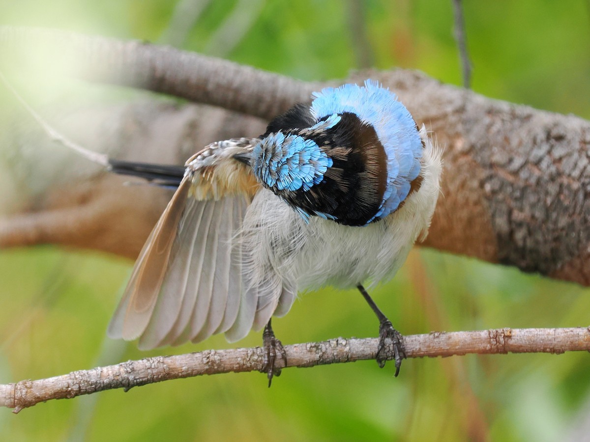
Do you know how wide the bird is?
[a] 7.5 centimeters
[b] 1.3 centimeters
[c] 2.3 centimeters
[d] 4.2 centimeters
[a]
